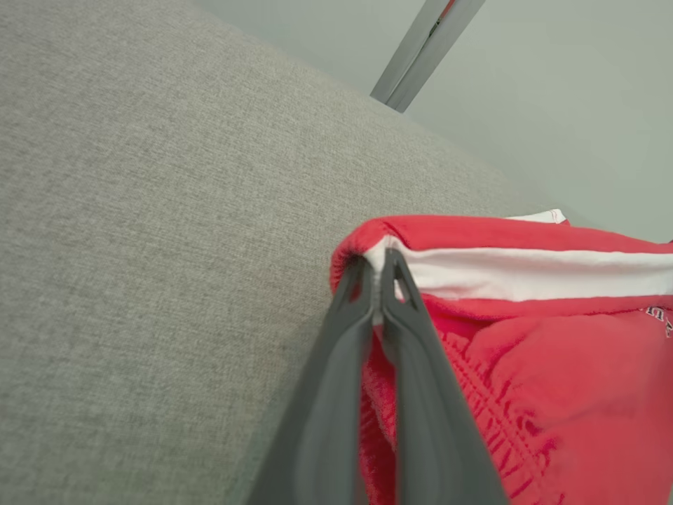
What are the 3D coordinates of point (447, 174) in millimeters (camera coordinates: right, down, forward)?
(97, -68, 286)

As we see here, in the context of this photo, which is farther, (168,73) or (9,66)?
(168,73)

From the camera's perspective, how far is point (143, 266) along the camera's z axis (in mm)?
132

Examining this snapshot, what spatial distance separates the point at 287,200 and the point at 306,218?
1.4cm

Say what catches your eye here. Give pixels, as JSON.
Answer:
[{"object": "garment", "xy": [548, 350]}]

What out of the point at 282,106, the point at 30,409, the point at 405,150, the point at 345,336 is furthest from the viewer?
the point at 405,150

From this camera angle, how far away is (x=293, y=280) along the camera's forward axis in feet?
0.511

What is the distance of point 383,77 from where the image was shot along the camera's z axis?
1.930ft

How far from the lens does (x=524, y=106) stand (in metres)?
0.604

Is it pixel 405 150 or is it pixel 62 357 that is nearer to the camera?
pixel 62 357

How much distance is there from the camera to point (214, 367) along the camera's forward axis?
0.124 metres

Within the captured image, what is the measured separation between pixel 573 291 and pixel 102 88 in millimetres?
269

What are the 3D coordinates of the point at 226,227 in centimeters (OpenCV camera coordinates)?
(-4.8, -1.1, 15.6)

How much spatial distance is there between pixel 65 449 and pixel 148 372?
2.7 cm

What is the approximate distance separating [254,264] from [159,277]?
0.037 meters

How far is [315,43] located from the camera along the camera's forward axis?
55.2 cm

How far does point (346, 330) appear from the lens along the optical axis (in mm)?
73

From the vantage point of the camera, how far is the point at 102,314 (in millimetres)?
118
